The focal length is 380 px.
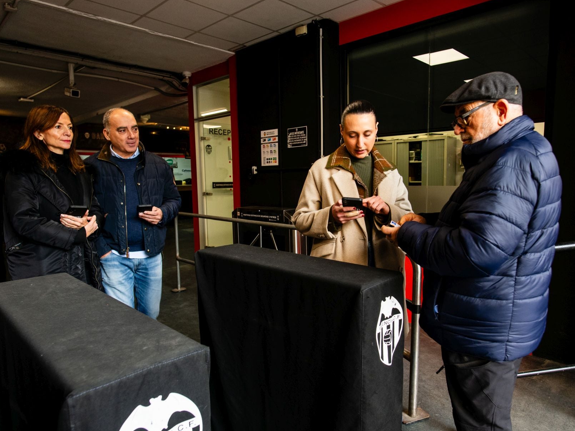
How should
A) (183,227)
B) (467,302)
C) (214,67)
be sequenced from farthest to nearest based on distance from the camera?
(183,227) > (214,67) > (467,302)

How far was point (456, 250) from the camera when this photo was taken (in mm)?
1004

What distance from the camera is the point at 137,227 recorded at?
202 cm

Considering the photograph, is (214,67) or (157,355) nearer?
(157,355)

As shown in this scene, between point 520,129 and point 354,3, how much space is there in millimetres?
2904

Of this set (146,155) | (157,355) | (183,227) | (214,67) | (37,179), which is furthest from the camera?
(183,227)

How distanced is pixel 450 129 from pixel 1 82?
7.29 m

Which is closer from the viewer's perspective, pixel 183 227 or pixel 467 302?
pixel 467 302

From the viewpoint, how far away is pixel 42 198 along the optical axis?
71.2 inches

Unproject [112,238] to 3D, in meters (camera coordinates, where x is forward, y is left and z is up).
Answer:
(2.01, 0.90, -0.12)

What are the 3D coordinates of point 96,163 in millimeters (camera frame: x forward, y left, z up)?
(2017, 986, 272)

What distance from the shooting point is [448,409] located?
75.8 inches

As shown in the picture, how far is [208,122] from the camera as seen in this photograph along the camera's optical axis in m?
6.01

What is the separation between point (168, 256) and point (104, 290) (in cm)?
407

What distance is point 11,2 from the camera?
3.54 metres

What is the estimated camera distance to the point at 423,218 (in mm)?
1400

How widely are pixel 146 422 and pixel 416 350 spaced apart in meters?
1.48

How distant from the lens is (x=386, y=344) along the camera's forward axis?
92 cm

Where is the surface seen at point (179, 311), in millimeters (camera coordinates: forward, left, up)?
(3452, 967, -869)

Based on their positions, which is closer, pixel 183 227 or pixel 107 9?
pixel 107 9

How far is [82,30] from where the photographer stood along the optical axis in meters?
4.23

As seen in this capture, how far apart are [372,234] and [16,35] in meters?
4.88

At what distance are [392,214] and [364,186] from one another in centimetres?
17
